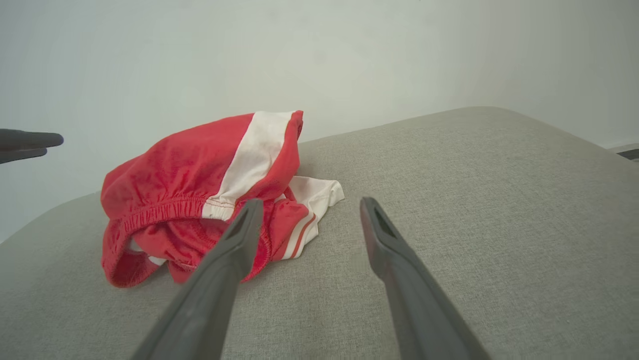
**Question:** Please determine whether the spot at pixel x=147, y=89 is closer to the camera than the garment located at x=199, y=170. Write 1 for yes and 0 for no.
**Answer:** 0

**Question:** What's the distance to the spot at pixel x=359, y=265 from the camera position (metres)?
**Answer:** 0.220 m

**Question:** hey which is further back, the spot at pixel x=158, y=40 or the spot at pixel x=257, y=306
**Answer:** the spot at pixel x=158, y=40

